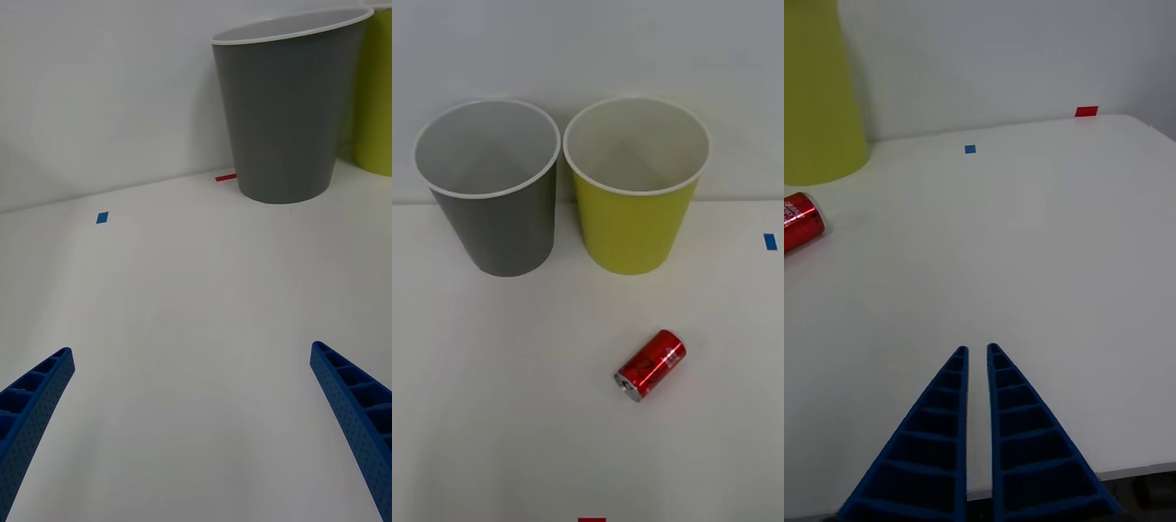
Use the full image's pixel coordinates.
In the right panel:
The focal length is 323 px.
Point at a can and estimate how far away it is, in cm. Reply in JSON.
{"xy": [799, 222], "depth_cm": 34.8}
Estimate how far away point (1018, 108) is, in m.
0.631
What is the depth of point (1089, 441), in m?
0.188
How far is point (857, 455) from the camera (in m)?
0.192
